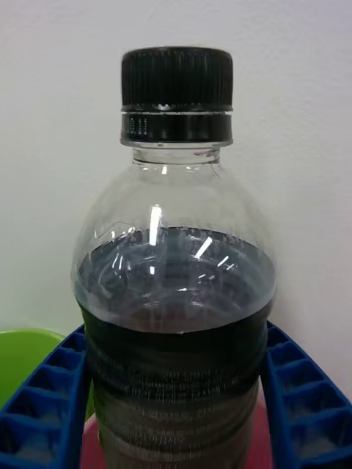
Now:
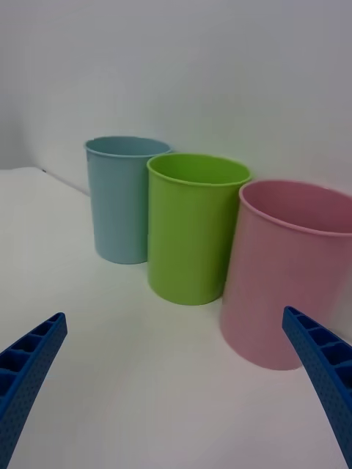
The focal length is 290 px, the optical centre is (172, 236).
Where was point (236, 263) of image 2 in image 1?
out of view
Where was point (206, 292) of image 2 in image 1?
out of view
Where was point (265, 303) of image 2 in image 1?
out of view
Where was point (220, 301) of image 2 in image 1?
out of view
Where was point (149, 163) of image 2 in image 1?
out of view
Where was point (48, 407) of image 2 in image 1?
out of view
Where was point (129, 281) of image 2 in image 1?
out of view
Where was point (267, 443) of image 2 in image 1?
out of view
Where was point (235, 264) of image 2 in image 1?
out of view
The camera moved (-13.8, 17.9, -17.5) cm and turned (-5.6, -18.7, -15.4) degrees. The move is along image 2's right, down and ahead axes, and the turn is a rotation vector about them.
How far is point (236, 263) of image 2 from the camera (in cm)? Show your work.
Same point in image 1: out of view, so can't triangulate
Depth ≈ 38.4 cm
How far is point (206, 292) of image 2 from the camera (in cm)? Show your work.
Same point in image 1: out of view, so can't triangulate
Depth ≈ 49.1 cm
